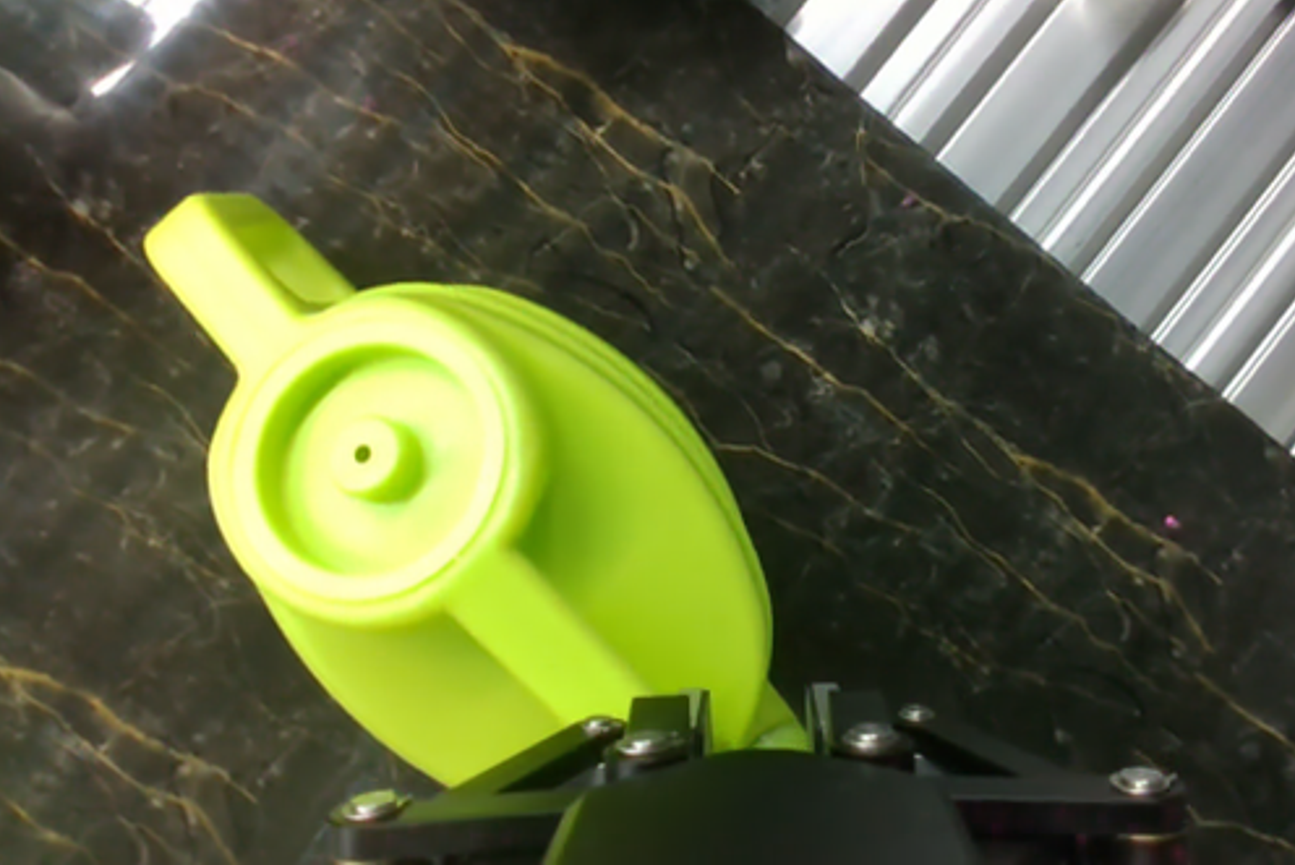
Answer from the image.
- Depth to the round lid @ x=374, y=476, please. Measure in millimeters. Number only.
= 287
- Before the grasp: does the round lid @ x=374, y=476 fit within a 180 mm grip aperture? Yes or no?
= Yes
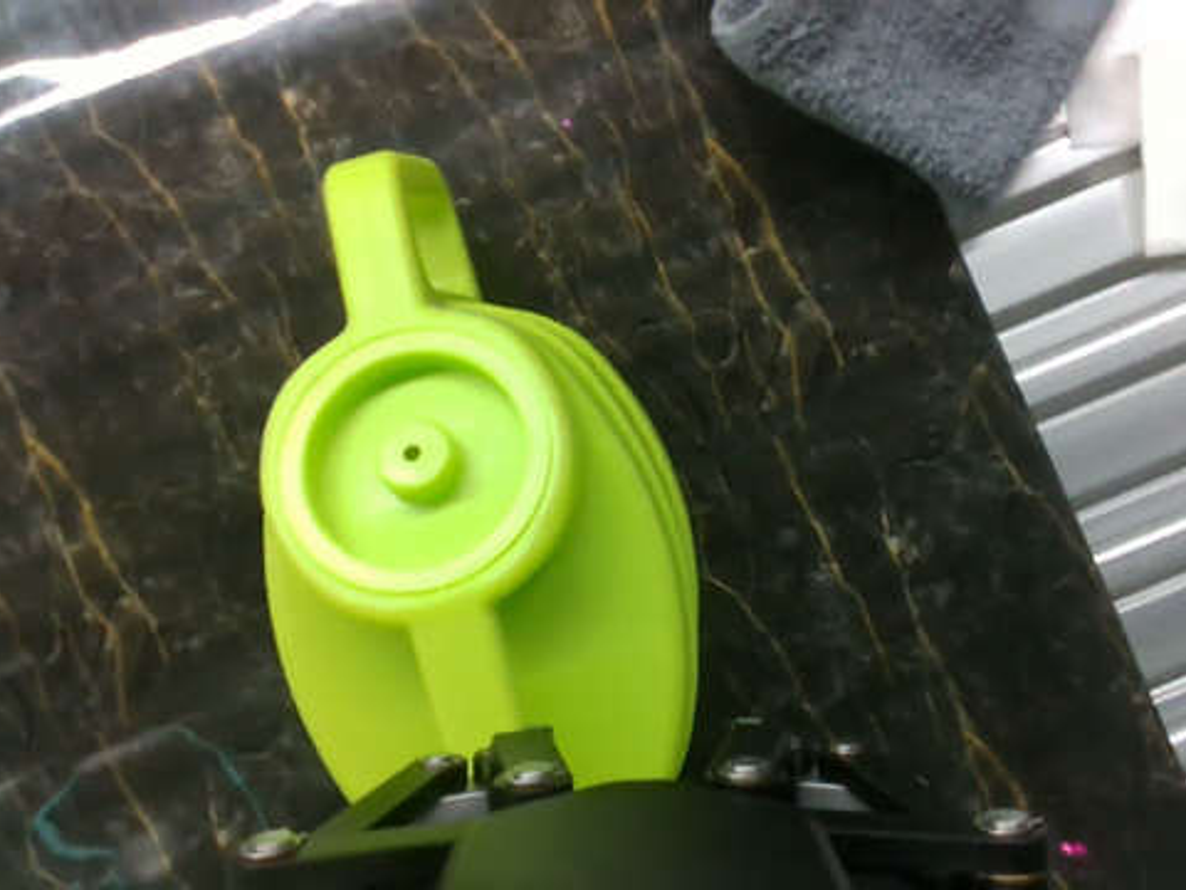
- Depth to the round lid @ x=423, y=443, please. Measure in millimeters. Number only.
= 281
